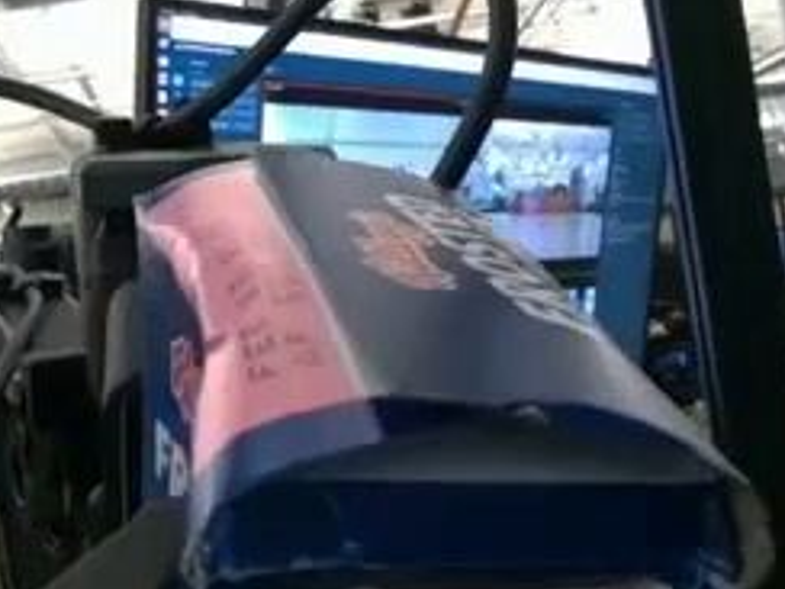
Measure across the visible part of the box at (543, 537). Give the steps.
Real span ~ 3.8 cm
Opposite edges: (189, 542), (761, 534)
Span in pixels = sqrt((761 - 189)**2 + (542 - 534)**2) = 572 px
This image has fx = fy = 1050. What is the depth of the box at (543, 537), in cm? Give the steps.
Depth = focal length * real span / span in pixels = 1050 * 3.8 / 572 = 7.0 cm
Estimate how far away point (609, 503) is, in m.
0.067
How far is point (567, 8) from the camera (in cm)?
428.9
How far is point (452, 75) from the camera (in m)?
0.934
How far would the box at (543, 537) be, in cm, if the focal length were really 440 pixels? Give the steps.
Depth = focal length * real span / span in pixels = 440 * 3.8 / 572 = 2.9 cm
